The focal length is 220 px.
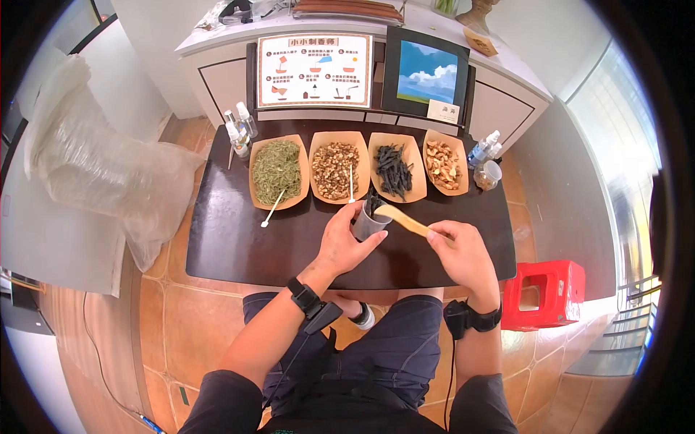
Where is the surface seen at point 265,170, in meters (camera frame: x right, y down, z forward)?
(-0.128, -0.111, 0.424)

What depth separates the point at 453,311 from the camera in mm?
261

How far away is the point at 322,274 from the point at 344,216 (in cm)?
10.3

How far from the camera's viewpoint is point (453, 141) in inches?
18.48

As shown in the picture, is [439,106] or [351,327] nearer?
[439,106]

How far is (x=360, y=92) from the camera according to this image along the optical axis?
49.0 cm

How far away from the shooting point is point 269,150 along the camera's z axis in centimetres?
44.0

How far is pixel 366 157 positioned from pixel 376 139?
5.2 cm

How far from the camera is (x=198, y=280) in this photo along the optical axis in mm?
949

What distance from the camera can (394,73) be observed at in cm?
44.3

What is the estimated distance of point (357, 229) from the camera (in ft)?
1.28

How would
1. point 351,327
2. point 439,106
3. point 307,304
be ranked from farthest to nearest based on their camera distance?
point 351,327 > point 439,106 > point 307,304

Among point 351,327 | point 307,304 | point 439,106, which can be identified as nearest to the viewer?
point 307,304

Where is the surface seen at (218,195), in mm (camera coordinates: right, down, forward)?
(-243, -64, 439)

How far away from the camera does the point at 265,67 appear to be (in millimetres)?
445

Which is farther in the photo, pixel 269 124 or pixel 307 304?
pixel 269 124

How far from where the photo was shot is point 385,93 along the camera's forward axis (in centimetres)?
47.9

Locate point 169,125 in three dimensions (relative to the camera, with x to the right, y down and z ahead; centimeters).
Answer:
(-115.6, -72.2, 117.1)

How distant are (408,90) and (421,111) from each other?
0.07 metres

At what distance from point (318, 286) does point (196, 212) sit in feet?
1.04

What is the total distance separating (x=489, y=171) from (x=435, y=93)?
0.814 ft

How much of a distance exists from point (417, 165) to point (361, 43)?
34.5 cm
